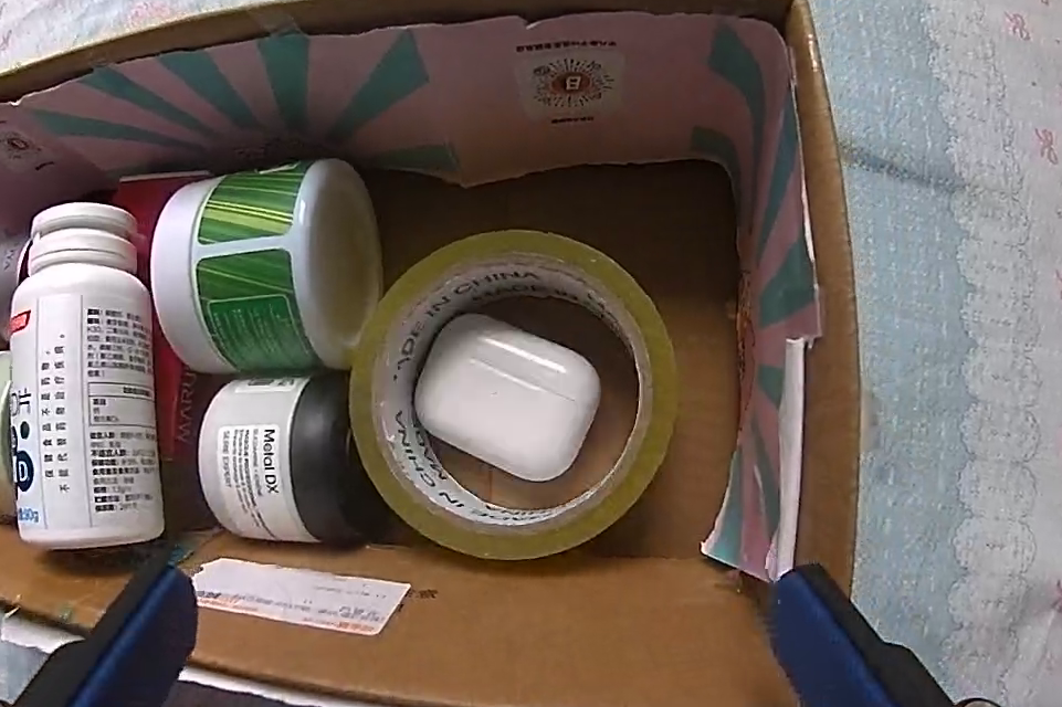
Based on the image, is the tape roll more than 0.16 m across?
Nope.
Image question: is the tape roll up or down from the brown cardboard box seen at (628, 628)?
Up.
